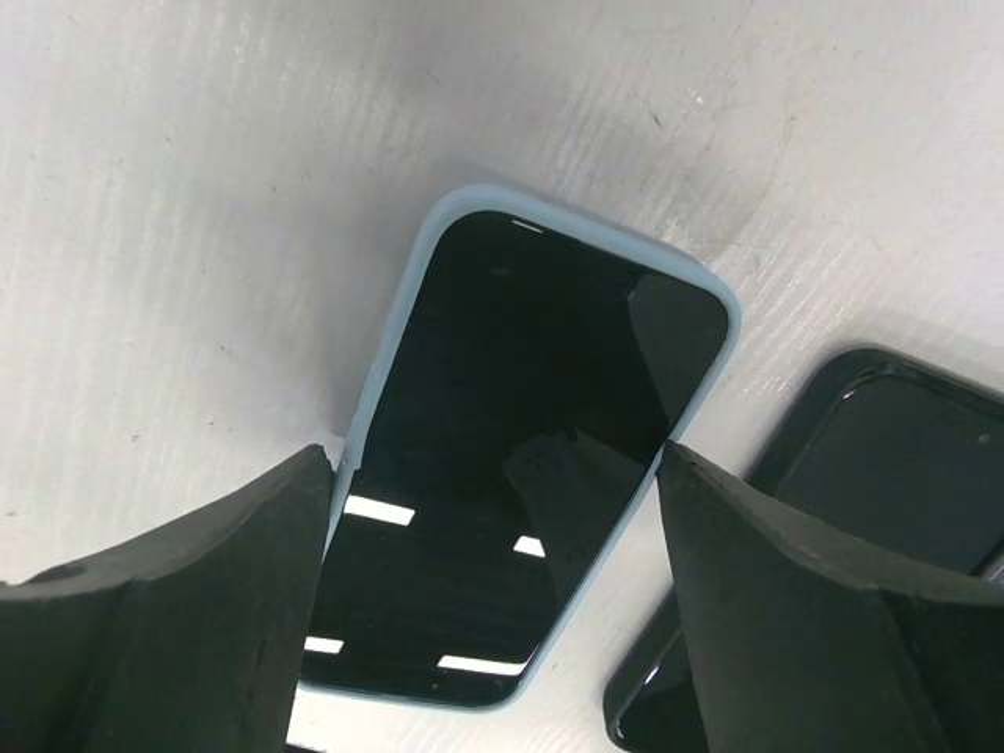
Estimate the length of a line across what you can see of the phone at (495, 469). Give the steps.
Actual span ≈ 7.6 cm
Endpoints: (354, 419), (627, 517)
Span in pixels = √((627 − 354)² + (517 − 419)²) = 290 px
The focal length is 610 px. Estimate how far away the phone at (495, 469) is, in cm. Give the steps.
Distance = focal length × actual span / span in pixels = 610 × 7.6 / 290 = 16.0 cm
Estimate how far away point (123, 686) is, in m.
0.07
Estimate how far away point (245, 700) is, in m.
0.10
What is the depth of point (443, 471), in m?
0.15
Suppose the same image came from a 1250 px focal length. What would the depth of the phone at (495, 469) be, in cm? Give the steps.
Distance = focal length × actual span / span in pixels = 1250 × 7.6 / 290 = 32.8 cm
